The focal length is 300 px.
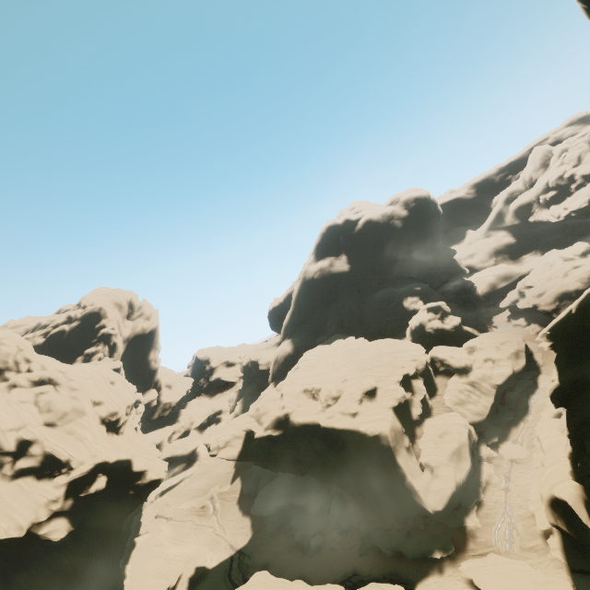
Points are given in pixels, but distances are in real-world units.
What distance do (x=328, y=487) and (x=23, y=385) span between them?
4722cm

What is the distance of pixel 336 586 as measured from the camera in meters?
20.5

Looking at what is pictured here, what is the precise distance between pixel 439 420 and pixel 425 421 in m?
1.58

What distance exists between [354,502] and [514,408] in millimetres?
23370

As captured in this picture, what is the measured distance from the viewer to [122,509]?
115 ft

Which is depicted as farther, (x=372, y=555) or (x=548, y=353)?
(x=548, y=353)

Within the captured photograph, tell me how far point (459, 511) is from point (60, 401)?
169 feet

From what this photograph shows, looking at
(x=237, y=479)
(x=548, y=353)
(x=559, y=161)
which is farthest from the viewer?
(x=559, y=161)

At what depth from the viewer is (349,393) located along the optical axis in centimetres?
4078

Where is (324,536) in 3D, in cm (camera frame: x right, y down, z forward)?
(372, 3097, 3775)

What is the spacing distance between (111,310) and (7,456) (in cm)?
3782

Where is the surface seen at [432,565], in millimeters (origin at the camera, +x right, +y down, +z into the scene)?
(12410, 24363, 26562)

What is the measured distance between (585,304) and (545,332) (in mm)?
3723

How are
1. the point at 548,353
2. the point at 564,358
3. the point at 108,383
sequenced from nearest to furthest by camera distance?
the point at 564,358 < the point at 548,353 < the point at 108,383

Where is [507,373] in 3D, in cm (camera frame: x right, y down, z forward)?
(2816, 1045, 3909)

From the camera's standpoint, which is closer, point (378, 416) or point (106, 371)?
point (378, 416)

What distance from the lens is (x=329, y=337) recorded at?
67.1m

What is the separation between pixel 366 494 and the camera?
32062mm

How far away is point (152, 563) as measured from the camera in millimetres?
44594

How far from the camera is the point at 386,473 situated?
31969 millimetres

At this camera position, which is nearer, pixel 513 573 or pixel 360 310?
pixel 513 573

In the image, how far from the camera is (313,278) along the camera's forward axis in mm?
75562

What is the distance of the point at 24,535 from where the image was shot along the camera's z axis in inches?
1195
